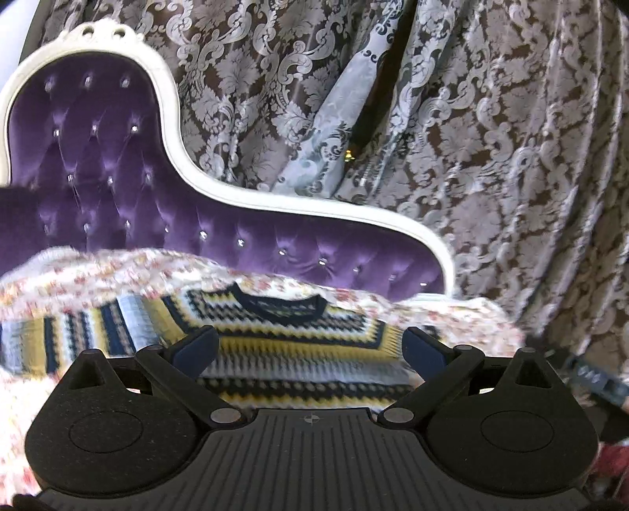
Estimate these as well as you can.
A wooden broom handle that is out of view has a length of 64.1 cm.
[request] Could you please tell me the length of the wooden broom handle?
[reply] The wooden broom handle is 64.1 cm long.
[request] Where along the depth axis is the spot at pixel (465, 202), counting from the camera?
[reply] 66.0 centimetres
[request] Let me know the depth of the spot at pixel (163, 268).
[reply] 52.2 centimetres
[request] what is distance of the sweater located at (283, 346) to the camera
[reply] 44.2 centimetres
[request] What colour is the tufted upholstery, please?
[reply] The tufted upholstery is purple.
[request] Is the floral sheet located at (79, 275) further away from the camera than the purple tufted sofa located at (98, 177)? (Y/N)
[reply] N
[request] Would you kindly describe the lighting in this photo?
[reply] Bright and fairly even.
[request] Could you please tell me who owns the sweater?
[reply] I'm afraid the photo can't show who owns the sweater.
